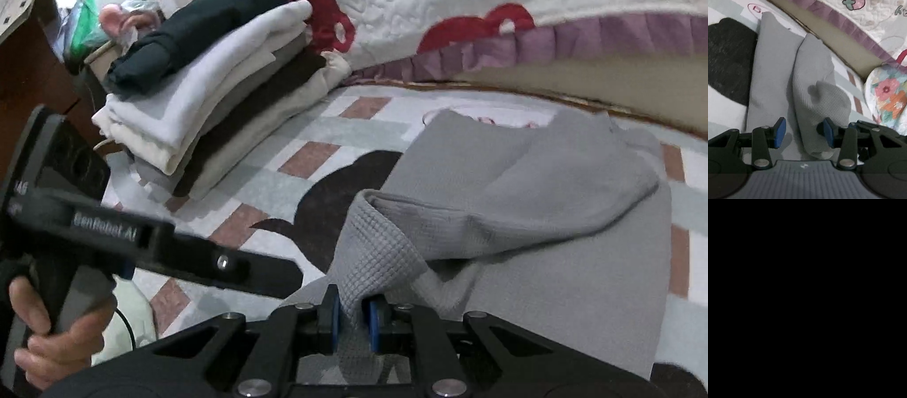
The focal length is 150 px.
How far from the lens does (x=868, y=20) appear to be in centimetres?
44.5

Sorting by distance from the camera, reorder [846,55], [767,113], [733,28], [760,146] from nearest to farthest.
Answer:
[760,146] < [767,113] < [733,28] < [846,55]

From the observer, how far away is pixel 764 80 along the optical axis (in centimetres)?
22.2

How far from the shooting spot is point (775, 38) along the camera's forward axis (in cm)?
26.7

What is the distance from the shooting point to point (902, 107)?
73.2cm

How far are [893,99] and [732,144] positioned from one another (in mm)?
919

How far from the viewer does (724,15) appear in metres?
0.219

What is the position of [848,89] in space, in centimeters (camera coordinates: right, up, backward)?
(15.6, 3.7, -54.4)

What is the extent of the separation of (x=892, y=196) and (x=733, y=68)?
245 mm

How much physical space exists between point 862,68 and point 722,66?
2.148ft

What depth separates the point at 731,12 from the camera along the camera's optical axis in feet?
0.774

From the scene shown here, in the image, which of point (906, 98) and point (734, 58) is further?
point (906, 98)

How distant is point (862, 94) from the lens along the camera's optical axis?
67.1 cm

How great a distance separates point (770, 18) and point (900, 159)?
1.068ft

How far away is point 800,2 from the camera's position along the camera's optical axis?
0.378 m

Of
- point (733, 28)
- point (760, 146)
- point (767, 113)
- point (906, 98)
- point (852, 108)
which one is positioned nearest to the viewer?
point (760, 146)

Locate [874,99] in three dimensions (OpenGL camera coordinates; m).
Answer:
(0.360, -0.006, -0.723)

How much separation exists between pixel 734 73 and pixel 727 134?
0.500 ft

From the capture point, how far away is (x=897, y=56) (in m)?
0.571

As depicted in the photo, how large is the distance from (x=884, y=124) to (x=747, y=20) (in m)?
0.797

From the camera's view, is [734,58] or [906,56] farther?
[906,56]

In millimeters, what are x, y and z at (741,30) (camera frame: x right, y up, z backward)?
(-132, 135, -245)

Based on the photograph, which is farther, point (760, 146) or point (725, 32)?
point (725, 32)
